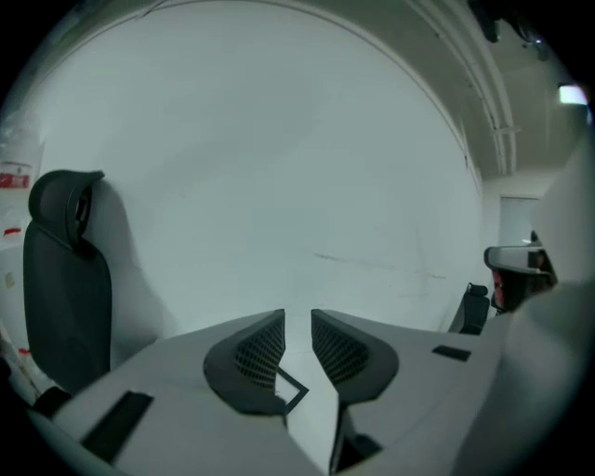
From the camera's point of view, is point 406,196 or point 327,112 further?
point 406,196

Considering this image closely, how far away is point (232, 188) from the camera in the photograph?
24.4cm

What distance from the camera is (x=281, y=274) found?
0.30m

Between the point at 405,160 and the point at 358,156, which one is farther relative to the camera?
the point at 405,160

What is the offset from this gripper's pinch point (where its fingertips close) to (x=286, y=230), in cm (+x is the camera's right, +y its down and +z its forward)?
(-2.9, -7.1, 17.8)

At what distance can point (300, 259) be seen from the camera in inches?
12.08

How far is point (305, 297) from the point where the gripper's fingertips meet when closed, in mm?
234

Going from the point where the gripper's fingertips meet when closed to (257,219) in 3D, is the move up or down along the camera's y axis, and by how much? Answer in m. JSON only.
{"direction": "up", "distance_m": 0.091}

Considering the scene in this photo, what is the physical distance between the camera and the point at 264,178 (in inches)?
10.20

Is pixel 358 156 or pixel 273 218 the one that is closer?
pixel 273 218

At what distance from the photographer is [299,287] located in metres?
0.32

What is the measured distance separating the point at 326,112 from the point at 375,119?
0.589 feet

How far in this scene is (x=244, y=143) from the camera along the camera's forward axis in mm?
236

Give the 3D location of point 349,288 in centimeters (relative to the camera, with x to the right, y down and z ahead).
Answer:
(14.4, 13.8, 36.3)

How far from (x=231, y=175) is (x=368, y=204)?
13.11 inches

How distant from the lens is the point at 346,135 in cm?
29.7

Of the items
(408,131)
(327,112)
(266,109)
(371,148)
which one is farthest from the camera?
(408,131)

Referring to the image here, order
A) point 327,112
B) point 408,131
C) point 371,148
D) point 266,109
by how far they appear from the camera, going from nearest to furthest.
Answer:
point 266,109, point 327,112, point 371,148, point 408,131

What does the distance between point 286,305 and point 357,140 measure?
456 mm

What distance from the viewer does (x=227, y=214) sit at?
0.25m

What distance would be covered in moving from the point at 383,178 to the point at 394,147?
0.14 metres

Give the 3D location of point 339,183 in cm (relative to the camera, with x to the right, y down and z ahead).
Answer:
(10.1, -13.0, 31.0)

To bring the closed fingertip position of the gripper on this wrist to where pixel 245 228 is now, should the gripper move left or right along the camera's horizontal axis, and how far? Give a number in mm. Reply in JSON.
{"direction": "left", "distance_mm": 107}

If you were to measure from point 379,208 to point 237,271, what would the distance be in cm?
39.7

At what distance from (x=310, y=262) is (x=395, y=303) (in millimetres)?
434

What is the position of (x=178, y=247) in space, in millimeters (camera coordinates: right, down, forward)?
(-232, 17, 226)

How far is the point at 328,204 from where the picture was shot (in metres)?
0.31
